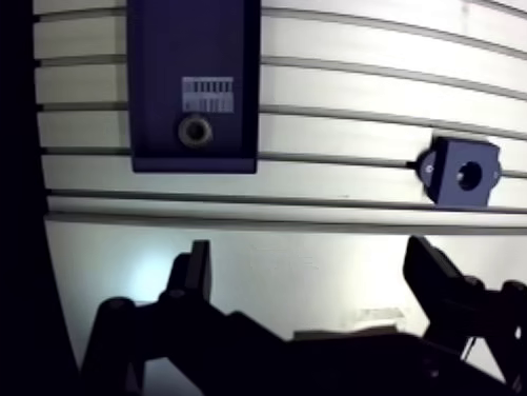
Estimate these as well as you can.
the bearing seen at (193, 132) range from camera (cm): 40
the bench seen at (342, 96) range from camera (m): 0.40
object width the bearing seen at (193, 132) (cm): 3
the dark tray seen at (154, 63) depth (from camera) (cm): 38
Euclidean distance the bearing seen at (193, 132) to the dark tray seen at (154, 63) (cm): 8
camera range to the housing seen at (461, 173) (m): 0.42
